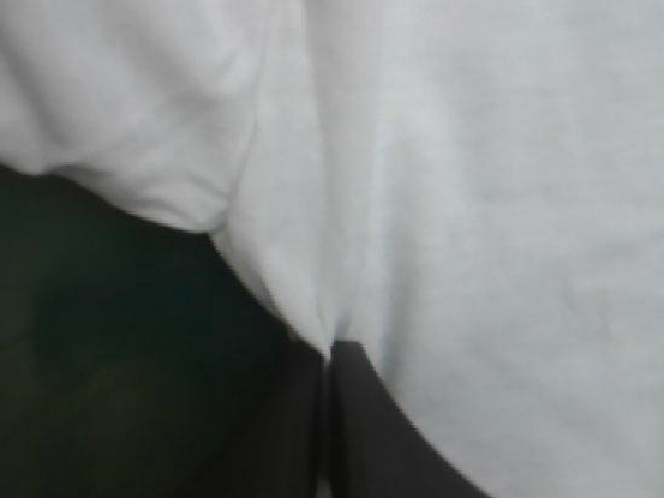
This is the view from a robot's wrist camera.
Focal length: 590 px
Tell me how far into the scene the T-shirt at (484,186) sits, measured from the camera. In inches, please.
I'd estimate 4.7 in.
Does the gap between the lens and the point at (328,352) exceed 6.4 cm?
Yes.
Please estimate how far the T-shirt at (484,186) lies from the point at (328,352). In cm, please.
I'd say 4.5 cm.
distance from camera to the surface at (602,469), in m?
Around 0.134 m.
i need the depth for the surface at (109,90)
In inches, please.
Maybe 4.2 in.
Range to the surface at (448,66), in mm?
Looks like 115 mm.
